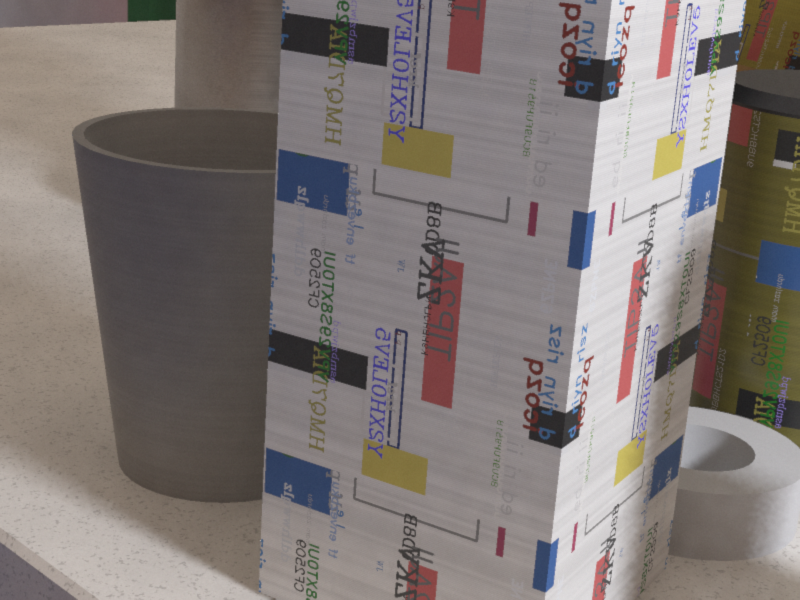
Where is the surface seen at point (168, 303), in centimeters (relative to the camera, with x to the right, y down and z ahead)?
(-5.8, 0.1, 35.5)

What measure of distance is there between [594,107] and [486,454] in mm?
76

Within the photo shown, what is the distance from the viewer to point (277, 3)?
0.601 metres

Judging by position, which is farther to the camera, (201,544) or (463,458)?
(201,544)

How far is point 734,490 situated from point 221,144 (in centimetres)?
17.5

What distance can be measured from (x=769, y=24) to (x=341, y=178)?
878mm

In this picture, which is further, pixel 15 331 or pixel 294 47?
pixel 15 331

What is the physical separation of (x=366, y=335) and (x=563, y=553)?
61 millimetres

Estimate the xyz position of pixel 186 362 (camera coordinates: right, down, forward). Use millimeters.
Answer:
(-54, 16, 361)

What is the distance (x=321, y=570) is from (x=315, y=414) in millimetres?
38

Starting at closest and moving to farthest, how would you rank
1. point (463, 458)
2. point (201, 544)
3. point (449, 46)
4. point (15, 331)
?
point (449, 46) < point (463, 458) < point (201, 544) < point (15, 331)

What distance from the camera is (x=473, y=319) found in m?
0.285

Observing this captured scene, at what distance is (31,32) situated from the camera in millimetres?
1169

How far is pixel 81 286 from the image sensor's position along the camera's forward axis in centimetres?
54.6

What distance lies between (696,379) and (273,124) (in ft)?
0.499

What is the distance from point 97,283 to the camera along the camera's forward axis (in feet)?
1.220

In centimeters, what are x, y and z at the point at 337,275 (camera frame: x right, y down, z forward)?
(-1.3, -0.5, 30.1)

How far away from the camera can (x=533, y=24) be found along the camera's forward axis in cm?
26.3

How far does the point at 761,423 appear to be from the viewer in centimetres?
42.3

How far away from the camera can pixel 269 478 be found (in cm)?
32.4

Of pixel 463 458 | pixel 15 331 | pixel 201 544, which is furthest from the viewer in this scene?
pixel 15 331

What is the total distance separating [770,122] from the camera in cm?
40.2
